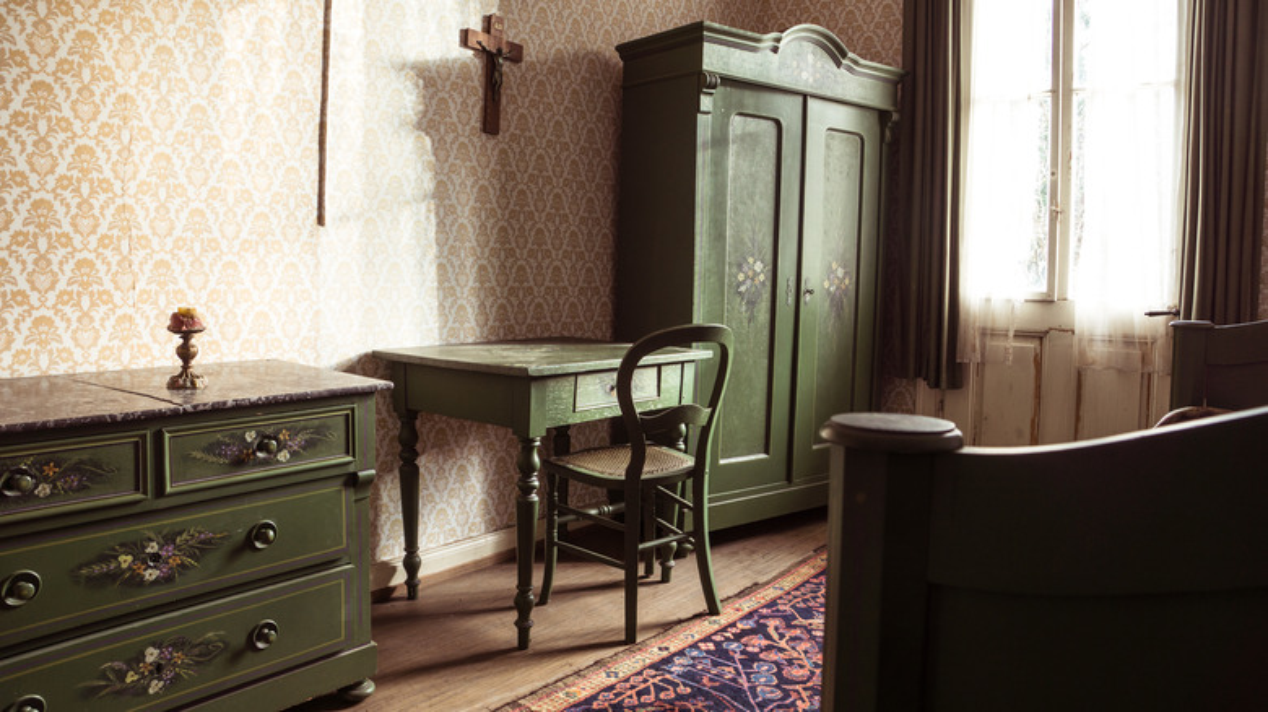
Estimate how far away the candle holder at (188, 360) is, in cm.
207.0
